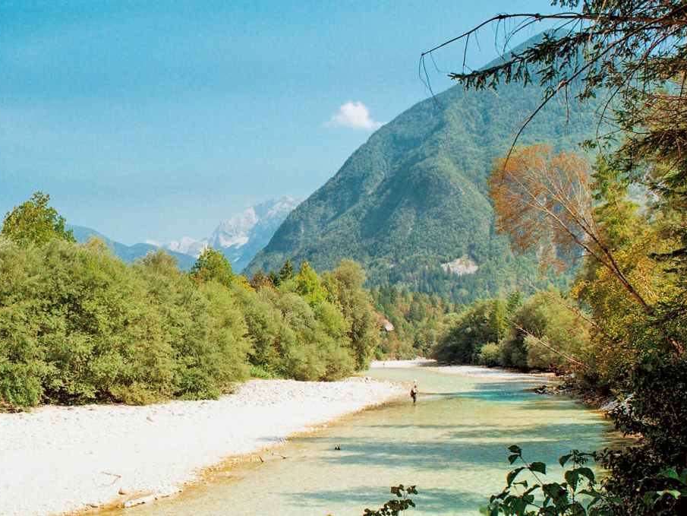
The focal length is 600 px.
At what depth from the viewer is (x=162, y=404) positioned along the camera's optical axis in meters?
24.7

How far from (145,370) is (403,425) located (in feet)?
35.6

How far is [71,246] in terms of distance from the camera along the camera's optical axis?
79.3 feet

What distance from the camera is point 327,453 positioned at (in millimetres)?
17216

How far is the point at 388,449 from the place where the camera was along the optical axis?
1759cm

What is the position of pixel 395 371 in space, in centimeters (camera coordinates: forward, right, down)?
(6974, 608, 1323)

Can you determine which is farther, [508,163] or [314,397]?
[314,397]

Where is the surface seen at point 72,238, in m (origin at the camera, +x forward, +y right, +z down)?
(40.85, -18.52, -1.35)

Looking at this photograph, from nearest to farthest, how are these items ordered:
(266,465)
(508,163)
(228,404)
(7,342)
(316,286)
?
(508,163)
(266,465)
(7,342)
(228,404)
(316,286)

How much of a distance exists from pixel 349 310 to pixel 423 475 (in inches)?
1714

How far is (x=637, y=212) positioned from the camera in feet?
105

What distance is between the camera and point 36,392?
776 inches

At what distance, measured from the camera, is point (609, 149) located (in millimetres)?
6994

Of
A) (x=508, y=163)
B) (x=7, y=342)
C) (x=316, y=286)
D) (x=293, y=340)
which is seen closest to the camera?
(x=508, y=163)

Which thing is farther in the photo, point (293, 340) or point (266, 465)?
point (293, 340)

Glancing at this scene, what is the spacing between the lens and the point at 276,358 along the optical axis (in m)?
41.2

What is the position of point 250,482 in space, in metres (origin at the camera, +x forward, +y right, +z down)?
(13.62, -2.11, 5.09)

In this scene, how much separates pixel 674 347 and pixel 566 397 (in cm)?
2568

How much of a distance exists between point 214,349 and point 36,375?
30.8 ft

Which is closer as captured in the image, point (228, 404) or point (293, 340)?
point (228, 404)

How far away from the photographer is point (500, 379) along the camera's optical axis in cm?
4980

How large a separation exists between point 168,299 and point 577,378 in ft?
61.9

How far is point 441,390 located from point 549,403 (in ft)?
40.4
